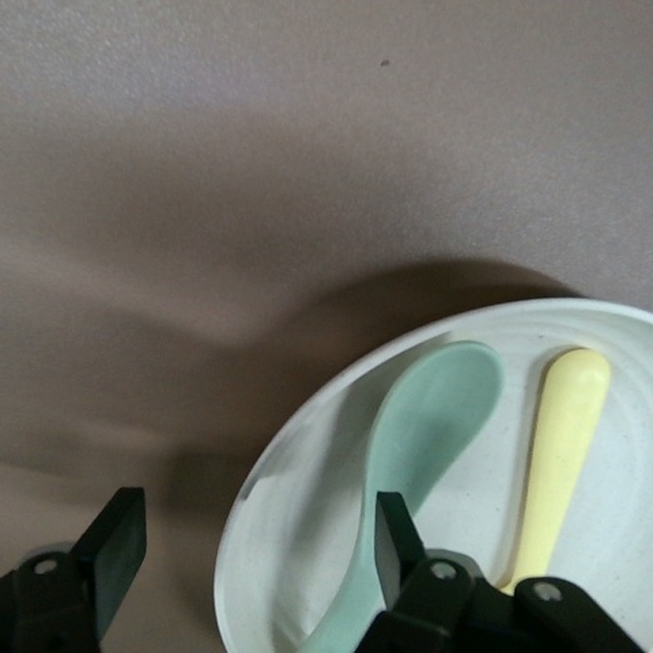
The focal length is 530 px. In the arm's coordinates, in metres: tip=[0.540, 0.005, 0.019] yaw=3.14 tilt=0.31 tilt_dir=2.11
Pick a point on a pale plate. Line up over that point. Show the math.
Pale plate: at (640, 543)
Going straight down, the gripper lands at: (255, 503)
Gap right in the image ≈ 0.165 m
Gap up in the image ≈ -0.051 m
Image right, in the arm's axes = (cos(yaw), sin(yaw)) = (cos(3.14), sin(3.14)) = (-1.000, 0.002)
Image up, in the arm's axes = (-sin(yaw), cos(yaw)) = (-0.002, -1.000)
Move = gap right × image right + gap up × image up = 0.165 × (-1.000, 0.002) + (-0.051) × (-0.002, -1.000) = (-0.165, 0.051) m
Target = tip + move = (0.540, 0.005) + (-0.165, 0.051) = (0.375, 0.056) m
Length of the move = √((-0.165)² + 0.051²) = 0.173 m
Lined up before the move (within 0.02 m)? 0.173 ≥ 0.02, so no
